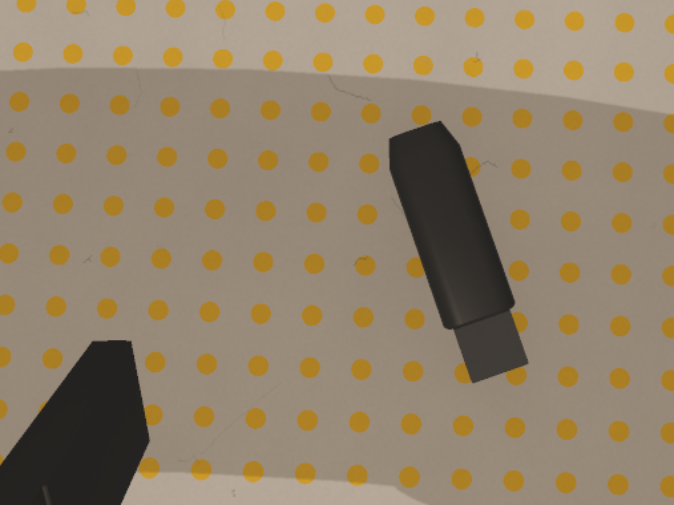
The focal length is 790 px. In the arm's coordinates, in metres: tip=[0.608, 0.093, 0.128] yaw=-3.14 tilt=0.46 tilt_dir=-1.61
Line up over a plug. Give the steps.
Plug: pixel (456, 249)
Where the gripper would land: (428, 341)
Gap right in the picture ≈ 0.006 m
Gap up in the picture ≈ 0.020 m
Picture right, in the arm's axes = (cos(yaw), sin(yaw)) = (cos(-3.14), sin(-3.14)) = (-1.000, -0.002)
Picture up, in the arm's axes = (-sin(yaw), cos(yaw)) = (0.002, -1.000)
Move = gap right * picture right + gap up * picture up = 0.006 * (-1.000, -0.002) + 0.020 * (0.002, -1.000) = (-0.006, -0.020) m
New position = tip + move = (0.608, 0.093) + (-0.006, -0.020) = (0.602, 0.073) m
Distance to move = sqrt((-0.006)^2 + (-0.020)^2) = 0.021 m
Lined up already (within 0.02 m)? 0.021 >= 0.02, so no
